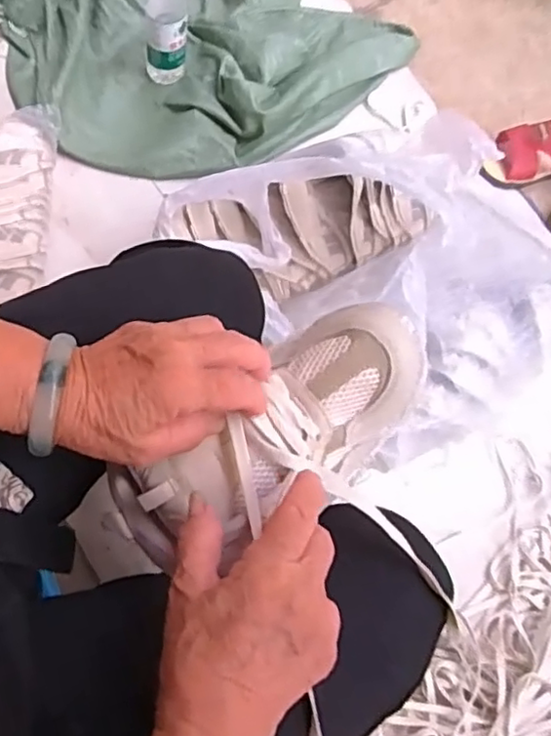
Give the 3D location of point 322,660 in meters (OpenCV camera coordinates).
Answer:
(0.018, 0.139, 0.318)

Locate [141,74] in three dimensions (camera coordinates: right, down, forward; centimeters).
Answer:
(-22.9, -48.9, 100.3)

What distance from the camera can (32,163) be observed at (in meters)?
0.78

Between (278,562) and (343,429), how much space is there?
0.385ft

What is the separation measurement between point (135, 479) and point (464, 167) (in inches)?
16.73

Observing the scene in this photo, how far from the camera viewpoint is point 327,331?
1.332 ft

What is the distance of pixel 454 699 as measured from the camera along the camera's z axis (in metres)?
0.77

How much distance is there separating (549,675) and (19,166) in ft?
2.85

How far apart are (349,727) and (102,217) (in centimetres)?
72.0

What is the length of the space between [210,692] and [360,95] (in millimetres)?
982

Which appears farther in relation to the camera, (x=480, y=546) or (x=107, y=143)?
(x=107, y=143)

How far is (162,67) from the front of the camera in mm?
965

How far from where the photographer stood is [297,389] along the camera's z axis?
39.0 cm

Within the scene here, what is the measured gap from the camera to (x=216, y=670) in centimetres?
28.4

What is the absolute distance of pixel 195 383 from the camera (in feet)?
1.05

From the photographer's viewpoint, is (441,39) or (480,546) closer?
(480,546)

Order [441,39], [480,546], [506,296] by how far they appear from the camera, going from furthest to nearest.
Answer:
[441,39]
[480,546]
[506,296]

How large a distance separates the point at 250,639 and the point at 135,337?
6.24 inches

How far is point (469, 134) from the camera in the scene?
613 mm

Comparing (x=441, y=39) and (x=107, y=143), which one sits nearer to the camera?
(x=107, y=143)

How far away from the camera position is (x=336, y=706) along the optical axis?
0.40 meters

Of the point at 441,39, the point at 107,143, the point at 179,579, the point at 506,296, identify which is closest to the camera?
the point at 179,579

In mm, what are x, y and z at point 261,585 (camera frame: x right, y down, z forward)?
(-10, 97, 292)
